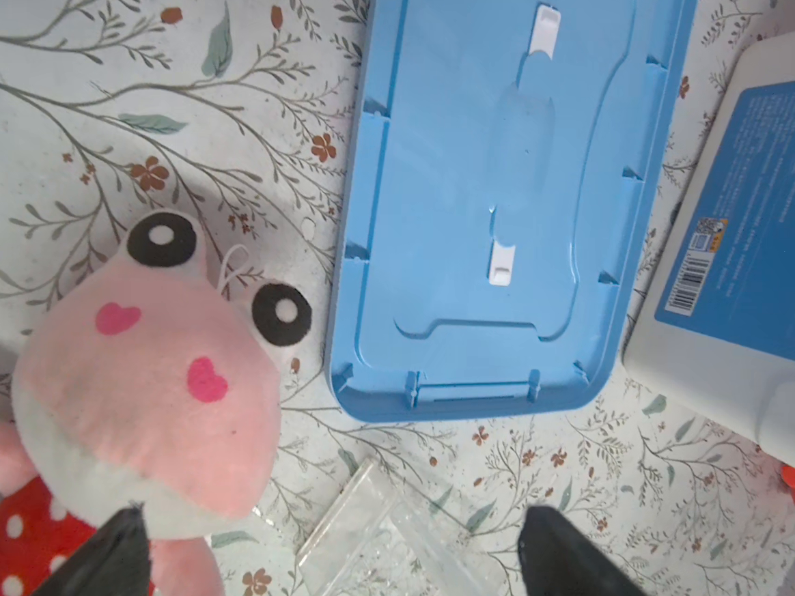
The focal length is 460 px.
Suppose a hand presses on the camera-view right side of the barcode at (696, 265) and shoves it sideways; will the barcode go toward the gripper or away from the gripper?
toward the gripper
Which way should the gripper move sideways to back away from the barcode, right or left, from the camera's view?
left
